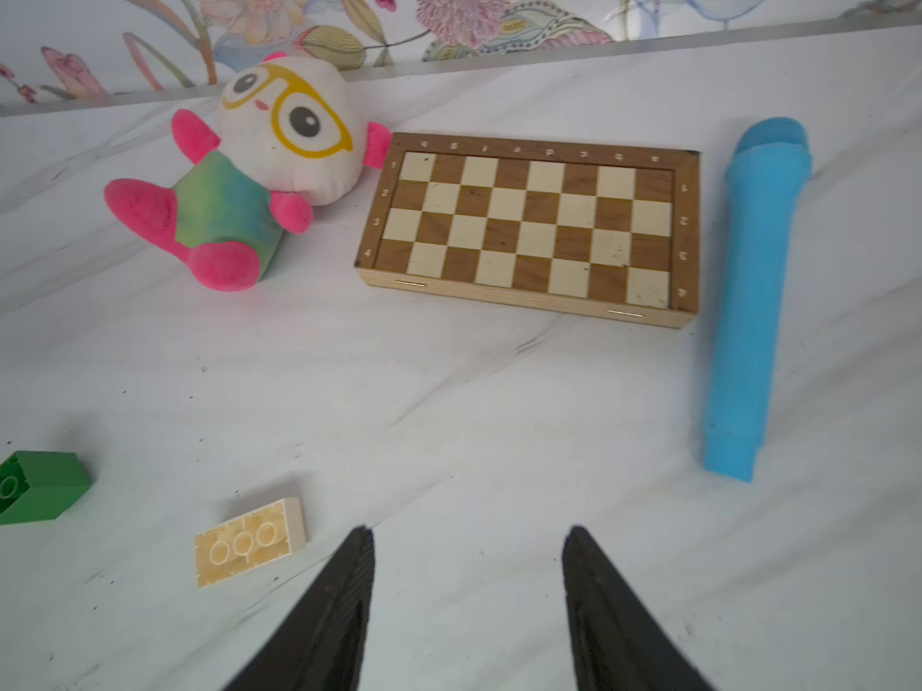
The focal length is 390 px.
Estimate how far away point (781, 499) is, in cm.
23.6
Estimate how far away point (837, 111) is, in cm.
31.1
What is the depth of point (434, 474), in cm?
26.5
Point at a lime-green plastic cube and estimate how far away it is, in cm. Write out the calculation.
Location: (38, 481)
Edge pixels: (30, 451), (37, 520)
Size in pixels = √((37 − 30)² + (520 − 451)²) = 69 px
True size ≈ 4.6 cm
Depth = focal length × true size ÷ size in pixels = 390 × 4.6 ÷ 69 = 26.0 cm
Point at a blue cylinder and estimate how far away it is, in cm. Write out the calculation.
Location: (769, 171)
Edge pixels: (715, 472), (778, 118)
Size in pixels = √((778 − 715)² + (472 − 118)²) = 360 px
True size ≈ 22.5 cm
Depth = focal length × true size ÷ size in pixels = 390 × 22.5 ÷ 360 = 24.4 cm
